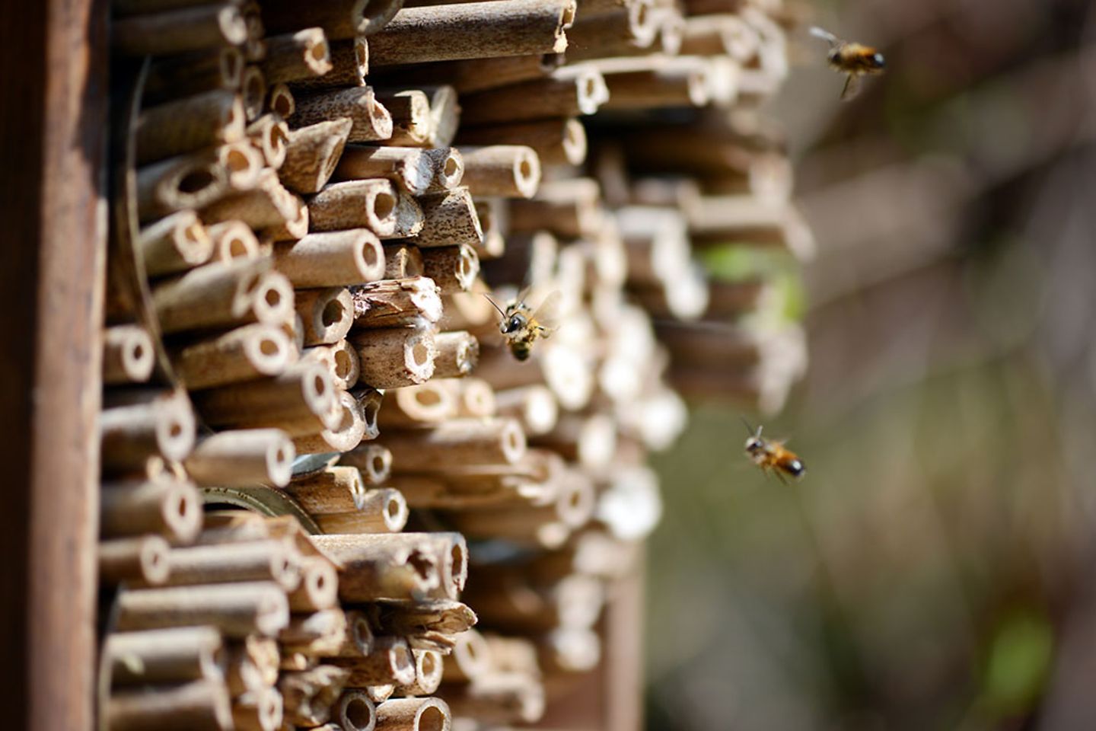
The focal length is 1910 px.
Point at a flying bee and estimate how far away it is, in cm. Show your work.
Location: (851, 60)
Endpoints: (812, 27), (868, 75)
Span in the image = sqrt((868 - 812)^2 + (75 - 27)^2) = 74 px
Actual span: about 1.4 cm
Depth = focal length * actual span / span in the image = 1910 * 1.4 / 74 = 36.1 cm
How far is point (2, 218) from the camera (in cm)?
23.3
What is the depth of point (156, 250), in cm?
24.6
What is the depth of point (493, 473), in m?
0.31
